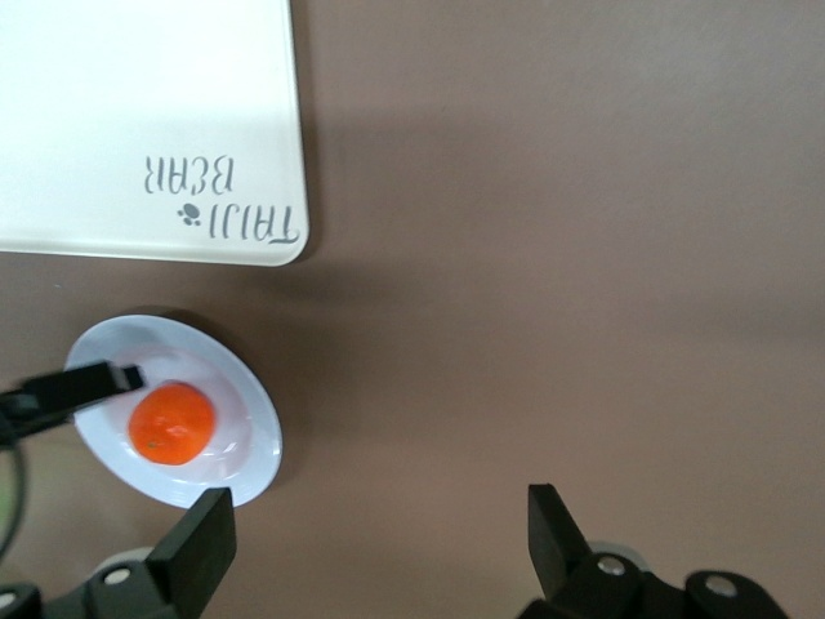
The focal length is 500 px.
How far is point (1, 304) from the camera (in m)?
0.50
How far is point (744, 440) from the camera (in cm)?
40.5
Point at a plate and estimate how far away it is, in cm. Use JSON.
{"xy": [170, 351], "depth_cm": 45.8}
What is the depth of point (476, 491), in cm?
47.9
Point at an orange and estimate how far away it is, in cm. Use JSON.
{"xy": [173, 419], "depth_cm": 44.7}
